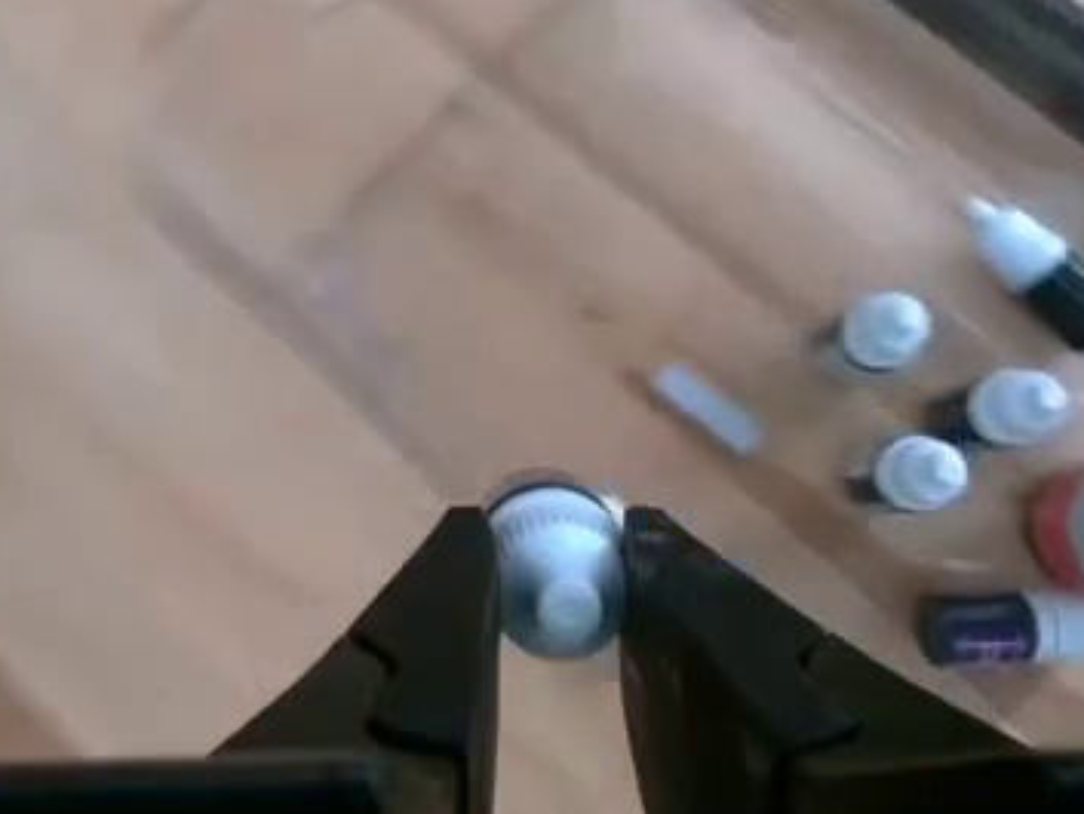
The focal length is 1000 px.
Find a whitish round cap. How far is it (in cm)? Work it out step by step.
Location: (885, 327)
Edges: (885, 293), (885, 370)
Apparent size = 370 - 293 = 77 px
Actual size ≈ 1.9 cm
Depth = focal length · actual size / apparent size = 1000 · 1.9 / 77 = 24.7 cm
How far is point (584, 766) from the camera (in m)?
0.269
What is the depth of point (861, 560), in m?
0.270
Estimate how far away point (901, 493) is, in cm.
23.9
